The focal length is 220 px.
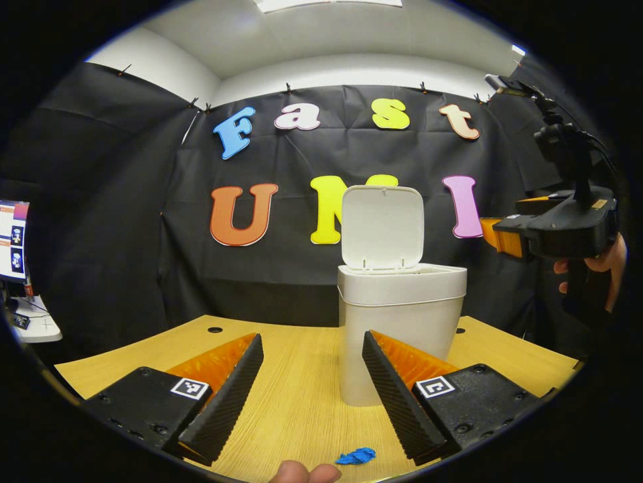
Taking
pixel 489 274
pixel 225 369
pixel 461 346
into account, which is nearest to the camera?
pixel 225 369

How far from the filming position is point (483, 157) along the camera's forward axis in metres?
0.68

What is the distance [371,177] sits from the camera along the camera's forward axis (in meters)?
0.80

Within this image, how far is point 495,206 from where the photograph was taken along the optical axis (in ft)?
2.16

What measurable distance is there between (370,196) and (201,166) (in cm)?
84.9

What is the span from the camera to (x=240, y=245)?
2.595 feet

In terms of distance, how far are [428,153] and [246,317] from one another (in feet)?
3.53

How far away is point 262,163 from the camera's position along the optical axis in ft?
2.83

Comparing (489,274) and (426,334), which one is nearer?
(426,334)

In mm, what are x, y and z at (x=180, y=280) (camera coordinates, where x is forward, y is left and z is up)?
(786, 624, -194)

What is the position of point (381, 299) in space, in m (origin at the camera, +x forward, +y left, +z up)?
(0.243, -0.073, -0.079)

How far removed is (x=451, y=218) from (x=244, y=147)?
38.40 inches

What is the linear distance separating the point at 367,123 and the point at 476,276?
88.3 cm

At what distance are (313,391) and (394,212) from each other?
45.6 cm

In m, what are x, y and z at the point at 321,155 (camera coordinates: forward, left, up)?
(0.838, 0.000, 0.413)

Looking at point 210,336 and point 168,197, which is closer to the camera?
point 210,336

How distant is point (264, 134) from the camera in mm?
880

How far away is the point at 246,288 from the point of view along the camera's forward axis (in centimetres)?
74.2

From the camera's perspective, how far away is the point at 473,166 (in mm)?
705

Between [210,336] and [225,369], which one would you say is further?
[210,336]

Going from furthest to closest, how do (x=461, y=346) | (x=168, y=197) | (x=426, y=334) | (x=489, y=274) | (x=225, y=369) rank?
1. (x=168, y=197)
2. (x=489, y=274)
3. (x=461, y=346)
4. (x=426, y=334)
5. (x=225, y=369)

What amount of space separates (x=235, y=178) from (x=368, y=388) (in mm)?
963

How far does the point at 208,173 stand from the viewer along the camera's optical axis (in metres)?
0.87
